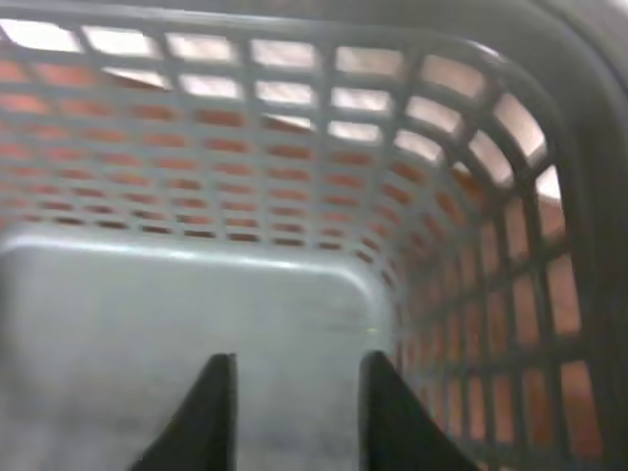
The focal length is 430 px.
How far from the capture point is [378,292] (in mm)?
331

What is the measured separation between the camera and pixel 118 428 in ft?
0.99

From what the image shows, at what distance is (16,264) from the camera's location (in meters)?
0.34

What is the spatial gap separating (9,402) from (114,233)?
0.465 feet

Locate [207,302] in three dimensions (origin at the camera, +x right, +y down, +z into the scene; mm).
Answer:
(-85, 53, 336)

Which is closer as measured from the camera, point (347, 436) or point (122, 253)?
point (347, 436)

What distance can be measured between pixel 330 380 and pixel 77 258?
0.23 m

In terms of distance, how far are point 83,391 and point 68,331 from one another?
0.05 m

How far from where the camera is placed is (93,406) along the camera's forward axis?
305 millimetres

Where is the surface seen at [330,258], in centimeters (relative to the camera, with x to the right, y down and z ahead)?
(1.3, 1.8, 33.9)

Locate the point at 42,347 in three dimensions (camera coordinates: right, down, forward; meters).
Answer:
(-0.207, 0.085, 0.318)

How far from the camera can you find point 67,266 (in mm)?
341

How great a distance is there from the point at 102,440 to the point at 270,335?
13.8cm

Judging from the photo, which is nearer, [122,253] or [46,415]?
[46,415]

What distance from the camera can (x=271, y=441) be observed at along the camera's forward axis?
0.989 feet

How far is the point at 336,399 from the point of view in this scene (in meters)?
0.31

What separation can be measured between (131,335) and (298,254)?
144 millimetres

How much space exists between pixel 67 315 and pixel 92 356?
0.04 metres

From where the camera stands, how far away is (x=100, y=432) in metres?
0.30

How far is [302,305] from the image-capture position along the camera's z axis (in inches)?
13.28
